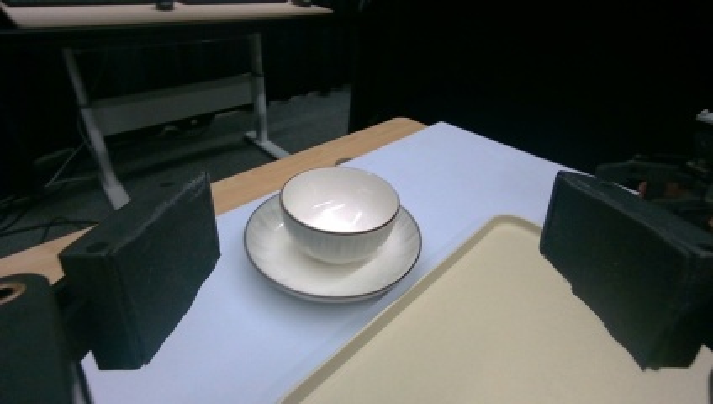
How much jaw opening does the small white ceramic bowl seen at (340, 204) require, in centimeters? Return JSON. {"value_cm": 10.9}
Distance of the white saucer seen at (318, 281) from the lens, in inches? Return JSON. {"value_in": 13.6}
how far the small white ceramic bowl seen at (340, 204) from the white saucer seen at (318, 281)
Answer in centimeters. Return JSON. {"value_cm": 8.8}
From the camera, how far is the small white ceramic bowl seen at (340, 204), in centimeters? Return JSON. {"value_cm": 39.1}
